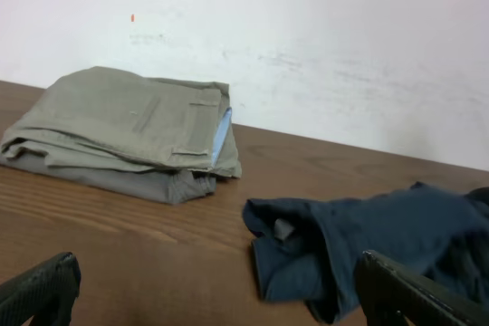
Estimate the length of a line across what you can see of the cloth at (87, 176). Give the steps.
Actual size ≈ 25.8 cm
Edge pixels: (13, 168), (213, 191)
Size in pixels = √((213 - 13)² + (191 - 168)²) = 201 px
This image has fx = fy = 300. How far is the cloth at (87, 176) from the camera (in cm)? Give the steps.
Depth = focal length · actual size / size in pixels = 300 · 25.8 / 201 = 38.5 cm
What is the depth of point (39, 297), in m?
0.07
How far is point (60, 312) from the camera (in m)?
0.08
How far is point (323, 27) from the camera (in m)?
0.52
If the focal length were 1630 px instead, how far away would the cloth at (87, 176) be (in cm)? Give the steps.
Depth = focal length · actual size / size in pixels = 1630 · 25.8 / 201 = 209.2 cm
